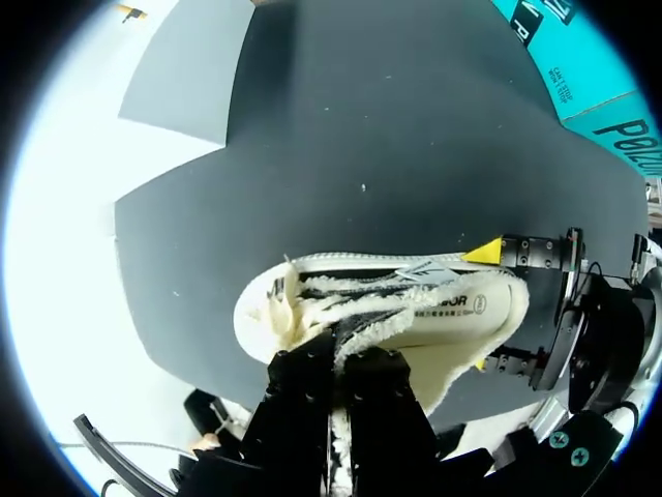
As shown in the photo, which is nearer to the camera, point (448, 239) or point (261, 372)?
point (448, 239)

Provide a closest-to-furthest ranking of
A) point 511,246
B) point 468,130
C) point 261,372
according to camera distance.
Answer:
point 511,246 < point 468,130 < point 261,372

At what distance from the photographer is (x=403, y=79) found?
0.502 feet

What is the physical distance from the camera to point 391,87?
158 mm

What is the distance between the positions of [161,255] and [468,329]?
15.77 inches

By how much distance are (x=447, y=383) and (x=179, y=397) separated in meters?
1.823

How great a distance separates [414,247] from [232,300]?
0.209 metres

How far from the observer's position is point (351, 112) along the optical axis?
171 mm

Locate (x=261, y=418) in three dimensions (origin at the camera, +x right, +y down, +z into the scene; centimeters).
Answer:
(-2.5, 5.4, 5.3)

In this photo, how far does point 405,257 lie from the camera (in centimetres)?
18.2

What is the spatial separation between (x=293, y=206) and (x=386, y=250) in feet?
0.310

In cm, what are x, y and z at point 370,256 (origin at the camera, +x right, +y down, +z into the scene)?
(2.9, 0.2, 18.5)

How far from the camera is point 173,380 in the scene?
1.078m

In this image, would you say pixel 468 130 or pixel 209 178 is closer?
pixel 468 130

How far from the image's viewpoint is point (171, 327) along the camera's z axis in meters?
0.285

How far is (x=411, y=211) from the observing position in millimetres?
179

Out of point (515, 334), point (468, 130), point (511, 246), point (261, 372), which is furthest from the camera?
point (261, 372)

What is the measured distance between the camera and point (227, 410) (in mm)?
1487

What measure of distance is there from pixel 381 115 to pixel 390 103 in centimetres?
1.7

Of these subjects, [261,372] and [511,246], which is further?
[261,372]

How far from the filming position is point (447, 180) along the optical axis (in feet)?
0.545

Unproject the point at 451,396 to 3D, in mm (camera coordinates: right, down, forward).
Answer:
(143, 177, 203)

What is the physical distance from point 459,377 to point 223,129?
39.0cm
